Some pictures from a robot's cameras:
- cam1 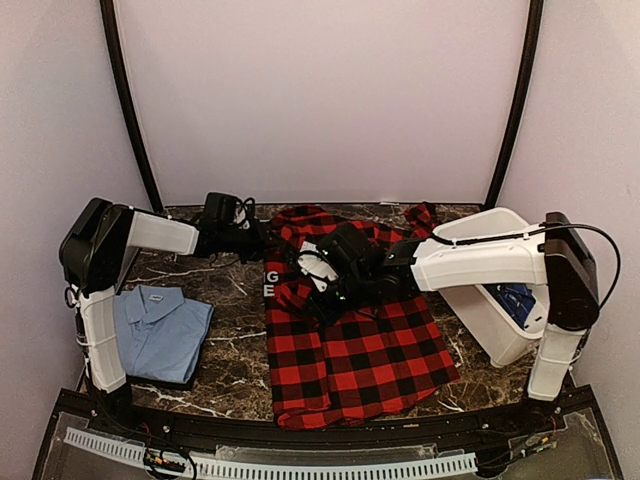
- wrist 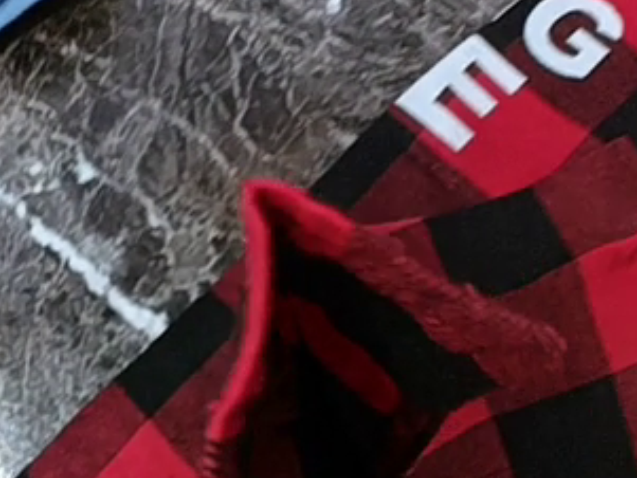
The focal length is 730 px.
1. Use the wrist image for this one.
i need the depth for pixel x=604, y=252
19.1 centimetres
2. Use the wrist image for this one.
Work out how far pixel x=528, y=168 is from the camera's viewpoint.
20.9 centimetres
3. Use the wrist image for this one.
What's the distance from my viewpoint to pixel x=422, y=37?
23.9 centimetres
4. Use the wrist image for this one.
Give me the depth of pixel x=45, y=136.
23.9 centimetres
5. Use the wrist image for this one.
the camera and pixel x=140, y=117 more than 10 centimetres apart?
Yes
